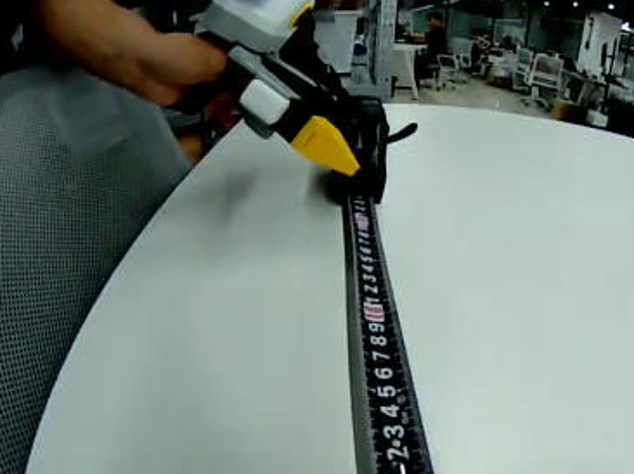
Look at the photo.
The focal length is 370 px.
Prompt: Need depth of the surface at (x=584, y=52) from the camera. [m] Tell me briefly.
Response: Close to 3.97 m.

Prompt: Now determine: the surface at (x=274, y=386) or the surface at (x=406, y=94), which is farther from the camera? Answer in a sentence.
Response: The more distant is the surface at (x=406, y=94).

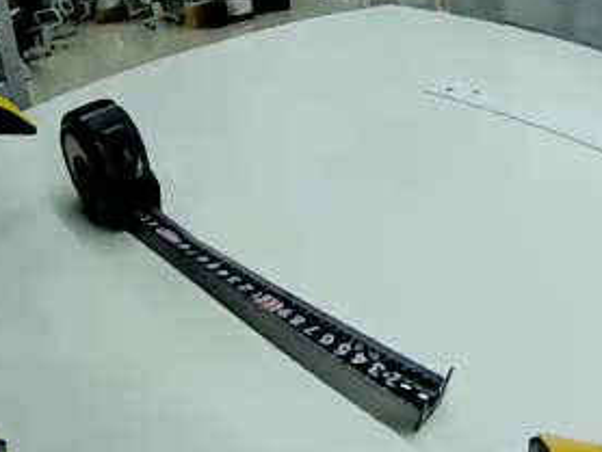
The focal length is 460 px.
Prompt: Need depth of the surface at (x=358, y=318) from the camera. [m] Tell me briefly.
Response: Close to 0.25 m.

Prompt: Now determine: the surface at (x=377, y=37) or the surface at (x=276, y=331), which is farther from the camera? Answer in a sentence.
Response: The more distant is the surface at (x=377, y=37).

